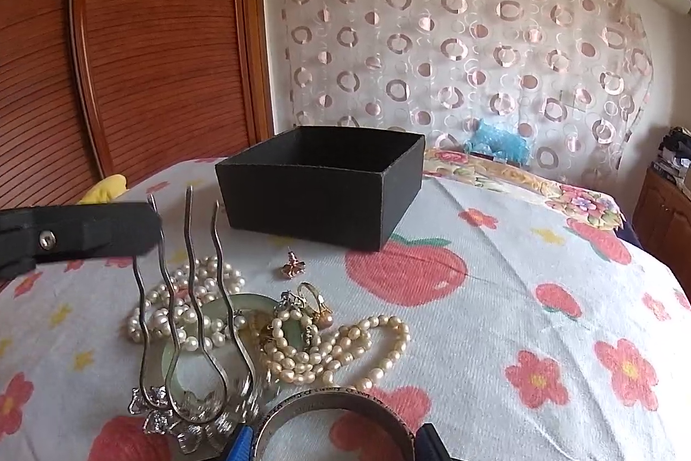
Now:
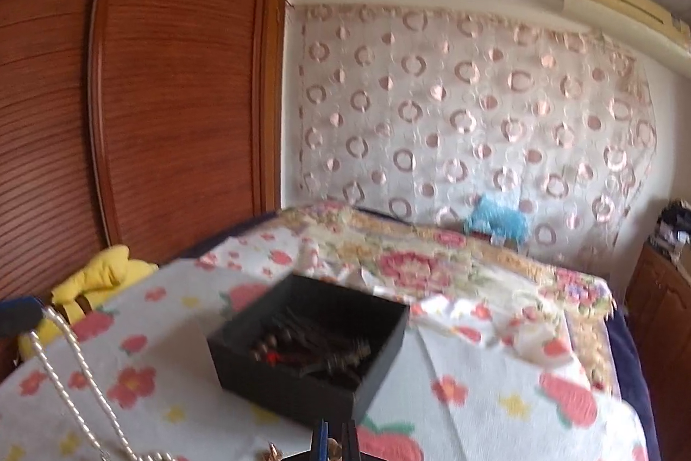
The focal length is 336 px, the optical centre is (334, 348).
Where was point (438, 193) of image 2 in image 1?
[435, 120]
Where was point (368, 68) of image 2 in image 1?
[352, 6]
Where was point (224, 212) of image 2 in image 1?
[220, 147]
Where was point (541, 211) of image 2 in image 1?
[541, 135]
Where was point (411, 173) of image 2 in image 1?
[406, 102]
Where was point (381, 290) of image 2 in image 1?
hidden
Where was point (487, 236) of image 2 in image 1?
[489, 156]
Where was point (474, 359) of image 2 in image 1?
[497, 201]
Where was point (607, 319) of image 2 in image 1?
[617, 230]
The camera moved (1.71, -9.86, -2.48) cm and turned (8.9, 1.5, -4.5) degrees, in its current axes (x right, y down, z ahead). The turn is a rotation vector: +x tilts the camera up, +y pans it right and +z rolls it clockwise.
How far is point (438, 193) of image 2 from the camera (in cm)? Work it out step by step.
Match in image 1: (435, 120)
Lens distortion: too large to triangulate
Depth by eye ≈ 183.5 cm
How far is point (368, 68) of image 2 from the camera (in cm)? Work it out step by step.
Match in image 1: (352, 6)
Lens distortion: too large to triangulate
Depth by eye ≈ 150.2 cm
